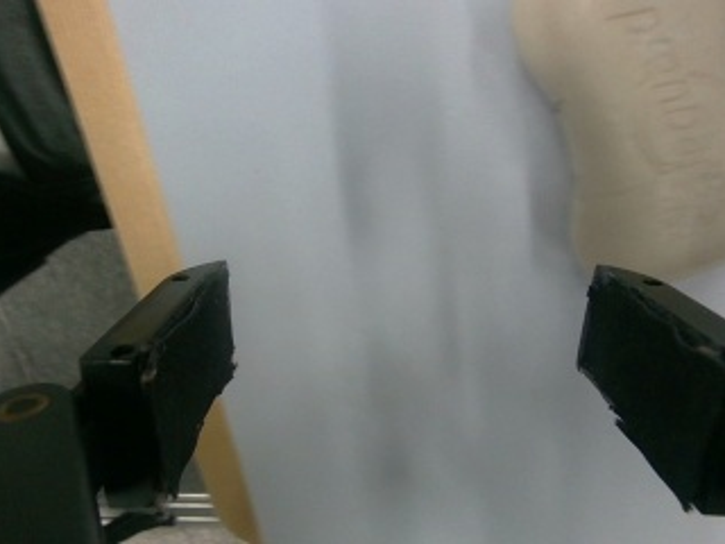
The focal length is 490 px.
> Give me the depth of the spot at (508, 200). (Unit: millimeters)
Roughly 156 mm.
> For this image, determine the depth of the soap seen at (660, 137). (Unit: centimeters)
Roughly 11.7 cm.
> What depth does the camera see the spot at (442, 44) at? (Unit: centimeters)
Roughly 14.0 cm.
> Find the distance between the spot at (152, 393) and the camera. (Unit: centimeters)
Roughly 6.7 cm.
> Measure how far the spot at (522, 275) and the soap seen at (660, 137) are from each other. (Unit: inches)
Roughly 2.4 in.
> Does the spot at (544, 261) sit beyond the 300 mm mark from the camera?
No.
